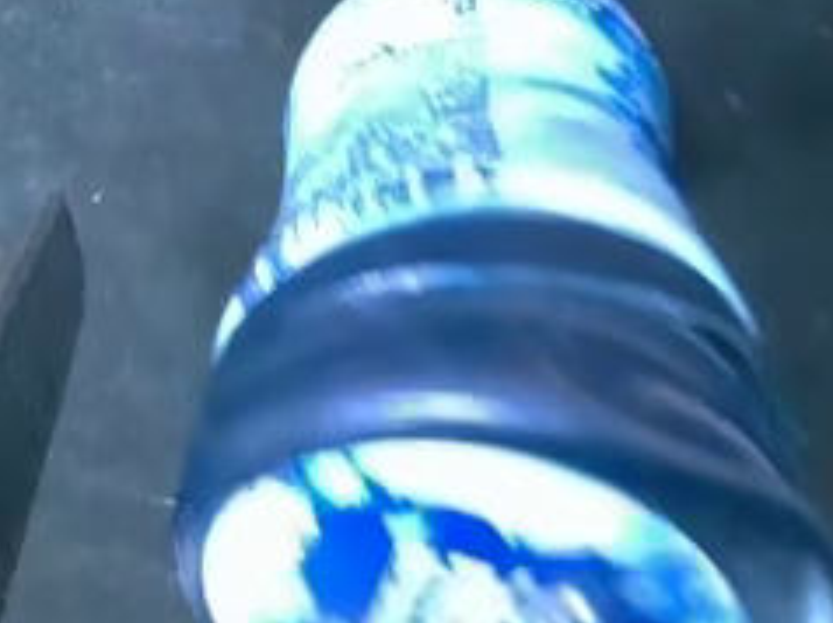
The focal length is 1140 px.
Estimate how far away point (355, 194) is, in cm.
9.5
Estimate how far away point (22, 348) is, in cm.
11.0
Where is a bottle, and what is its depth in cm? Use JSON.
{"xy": [505, 554], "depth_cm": 7.7}
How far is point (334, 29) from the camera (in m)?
0.14
